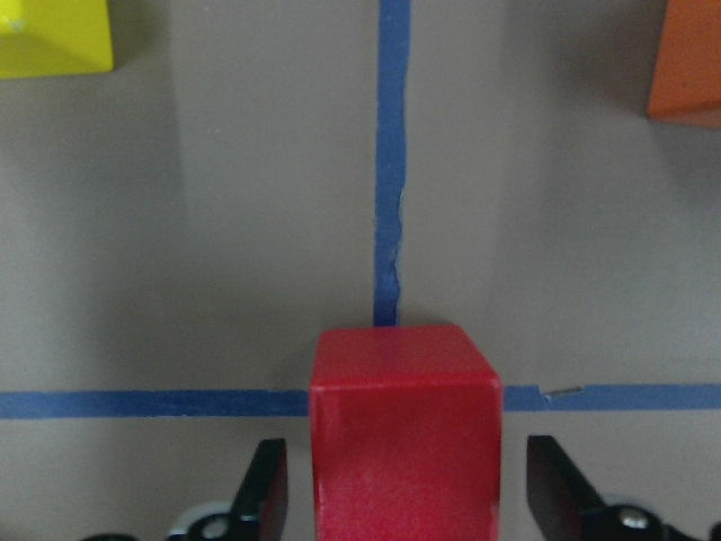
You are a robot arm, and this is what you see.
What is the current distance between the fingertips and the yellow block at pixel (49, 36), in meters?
The fingertips are 0.148 m from the yellow block at pixel (49, 36).
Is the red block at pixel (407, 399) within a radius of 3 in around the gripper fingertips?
Yep
